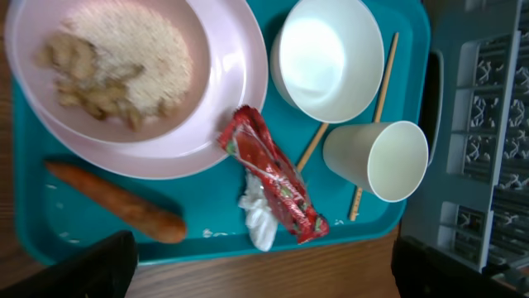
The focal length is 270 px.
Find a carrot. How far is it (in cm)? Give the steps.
Pixel: (159, 223)
Edge pixels: (46, 167), (184, 237)
Size in pixels = sqrt((184 - 46)^2 + (237 - 167)^2) = 155 px
Actual size: about 12.1 cm
Depth = focal length * actual size / size in pixels = 270 * 12.1 / 155 = 21.1 cm
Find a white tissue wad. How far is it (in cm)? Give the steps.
Pixel: (261, 222)
Edge pixels: (246, 180), (270, 247)
Size in pixels = sqrt((270 - 246)^2 + (247 - 180)^2) = 71 px
Actual size: about 7.1 cm
Depth = focal length * actual size / size in pixels = 270 * 7.1 / 71 = 27.0 cm
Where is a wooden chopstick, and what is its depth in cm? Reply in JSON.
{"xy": [357, 198], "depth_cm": 33.9}
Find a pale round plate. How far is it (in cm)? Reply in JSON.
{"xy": [180, 154], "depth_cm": 24.7}
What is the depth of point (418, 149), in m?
0.26
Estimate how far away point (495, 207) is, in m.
0.32
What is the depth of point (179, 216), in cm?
25.9
